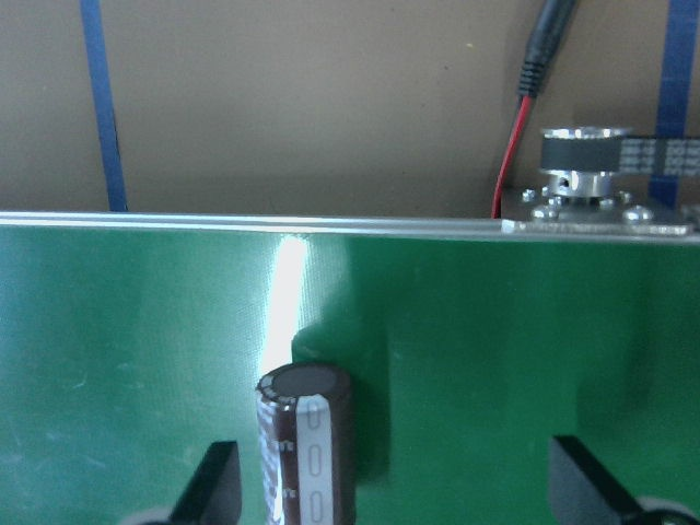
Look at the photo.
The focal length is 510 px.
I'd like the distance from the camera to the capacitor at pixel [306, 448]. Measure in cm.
15.0 centimetres.
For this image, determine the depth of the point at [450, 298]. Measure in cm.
14.9 centimetres.
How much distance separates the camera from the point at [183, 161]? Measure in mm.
237 millimetres.
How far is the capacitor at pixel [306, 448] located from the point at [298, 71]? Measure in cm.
15.0 centimetres.
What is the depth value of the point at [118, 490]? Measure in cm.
20.3 centimetres.
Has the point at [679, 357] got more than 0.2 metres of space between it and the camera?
No.
